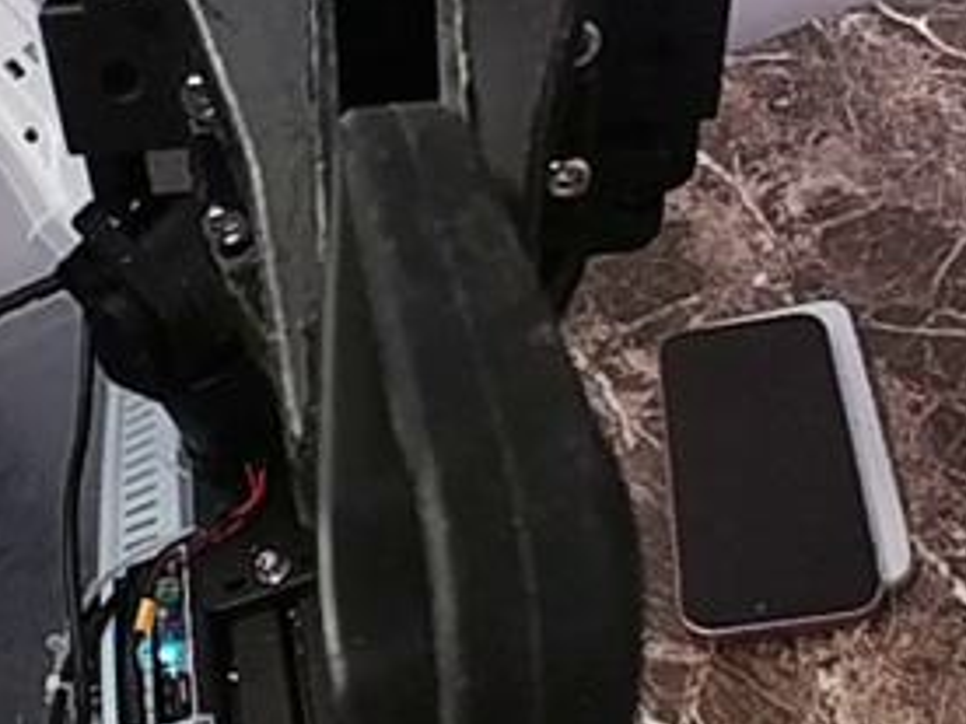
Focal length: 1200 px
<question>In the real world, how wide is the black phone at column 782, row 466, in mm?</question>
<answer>The estimated width of the black phone at column 782, row 466 is 83 millimeters.</answer>
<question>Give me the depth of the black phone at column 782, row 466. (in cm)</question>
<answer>The estimated depth of the black phone at column 782, row 466 from the camera is 42.9 centimeters.</answer>
